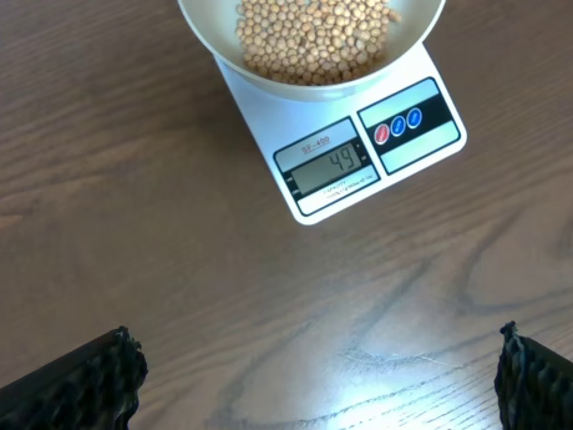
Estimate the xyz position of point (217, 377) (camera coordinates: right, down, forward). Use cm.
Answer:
(-5.3, 12.6, 31.9)

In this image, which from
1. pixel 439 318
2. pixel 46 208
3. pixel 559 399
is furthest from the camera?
pixel 46 208

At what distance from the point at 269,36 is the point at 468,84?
0.17 meters

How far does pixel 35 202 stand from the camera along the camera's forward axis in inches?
13.58

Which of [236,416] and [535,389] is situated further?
[236,416]

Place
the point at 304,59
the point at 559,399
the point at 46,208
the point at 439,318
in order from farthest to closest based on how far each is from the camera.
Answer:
the point at 46,208 > the point at 439,318 > the point at 304,59 > the point at 559,399

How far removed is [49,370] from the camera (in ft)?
0.25

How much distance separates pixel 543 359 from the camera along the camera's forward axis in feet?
0.27

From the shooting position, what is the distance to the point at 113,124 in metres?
0.35

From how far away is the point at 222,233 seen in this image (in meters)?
0.33

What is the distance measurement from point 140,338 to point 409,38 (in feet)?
0.96

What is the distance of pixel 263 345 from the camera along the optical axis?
31.9 centimetres

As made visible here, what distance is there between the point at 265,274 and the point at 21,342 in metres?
0.20

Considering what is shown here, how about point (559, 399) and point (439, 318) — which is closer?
point (559, 399)

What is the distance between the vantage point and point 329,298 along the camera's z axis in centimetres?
31.8

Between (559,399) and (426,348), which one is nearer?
(559,399)

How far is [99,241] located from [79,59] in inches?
6.08

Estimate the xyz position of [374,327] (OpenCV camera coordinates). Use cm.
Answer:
(7.0, 8.8, 31.3)

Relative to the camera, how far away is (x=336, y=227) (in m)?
0.32

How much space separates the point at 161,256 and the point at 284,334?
11.6 cm

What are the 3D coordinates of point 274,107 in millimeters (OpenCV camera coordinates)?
(-8, -83, 315)

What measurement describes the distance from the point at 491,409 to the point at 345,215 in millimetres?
190

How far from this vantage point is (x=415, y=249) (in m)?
0.32
